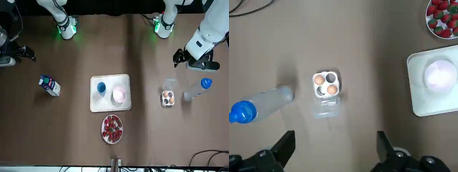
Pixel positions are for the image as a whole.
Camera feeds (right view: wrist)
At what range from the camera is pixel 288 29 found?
1.892ft

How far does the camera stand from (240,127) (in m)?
0.645

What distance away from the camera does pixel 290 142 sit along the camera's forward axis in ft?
0.431

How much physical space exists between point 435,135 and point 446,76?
0.850ft

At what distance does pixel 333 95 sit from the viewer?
56.9cm

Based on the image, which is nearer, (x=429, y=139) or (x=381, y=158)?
(x=381, y=158)

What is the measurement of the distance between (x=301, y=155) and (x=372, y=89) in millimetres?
456

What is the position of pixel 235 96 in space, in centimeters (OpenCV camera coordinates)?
(-49.3, 4.1, 62.7)

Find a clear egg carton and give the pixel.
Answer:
(326,84)

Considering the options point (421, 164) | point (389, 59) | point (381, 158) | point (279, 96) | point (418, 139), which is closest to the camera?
point (421, 164)

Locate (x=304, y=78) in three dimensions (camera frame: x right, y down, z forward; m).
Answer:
(-0.169, -0.042, 0.601)

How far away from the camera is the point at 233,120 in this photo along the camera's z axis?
1.215ft

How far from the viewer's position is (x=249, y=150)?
0.658 meters

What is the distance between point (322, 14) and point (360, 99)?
15.15 inches

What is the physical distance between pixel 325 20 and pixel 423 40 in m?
0.405

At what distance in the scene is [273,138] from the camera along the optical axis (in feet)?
2.118

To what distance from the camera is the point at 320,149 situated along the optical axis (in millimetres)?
640

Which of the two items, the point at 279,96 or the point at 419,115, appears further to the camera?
the point at 419,115
